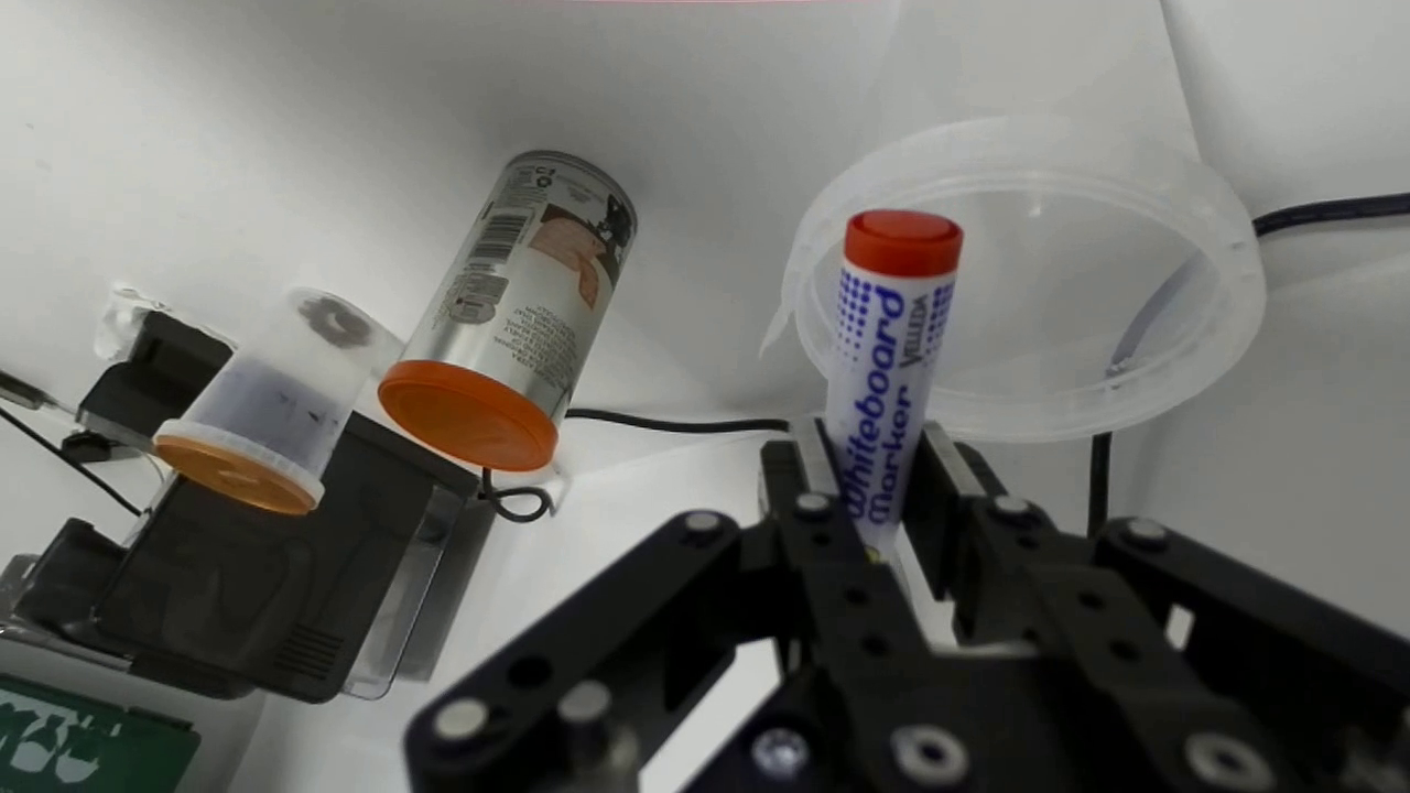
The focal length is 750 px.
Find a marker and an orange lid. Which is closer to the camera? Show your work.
Marker: at (903, 243), depth ≈ 12.9 cm
Orange lid: at (453, 405), depth ≈ 30.8 cm
Comparison: 12.9 < 30.8
Answer: marker
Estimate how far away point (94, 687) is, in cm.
92.8
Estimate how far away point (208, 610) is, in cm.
60.1
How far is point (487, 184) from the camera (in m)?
0.389
